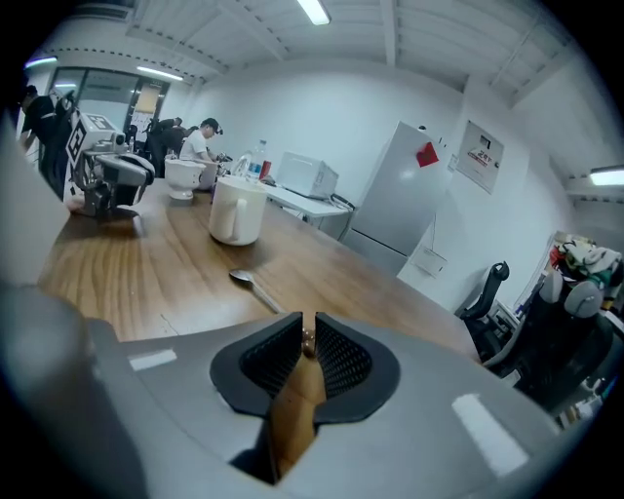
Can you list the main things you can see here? I can see a wooden table, a spoon, a pale mug, a white footed cup or bowl, a robotic device, a bottle, a microwave-like white box, a fridge, a wall poster, office chairs and some people.
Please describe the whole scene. A gripper with dark ridged jaws is over a wooden table in a bright, white-walled workspace. Some tableware and another robotic device are on the table. People, office chairs and a tall fridge can be seen further back.
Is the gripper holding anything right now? No, its jaws look open and empty above the wooden table.
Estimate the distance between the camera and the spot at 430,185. 73.9 cm.
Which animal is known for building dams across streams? Beavers are known for building dams out of branches and mud.
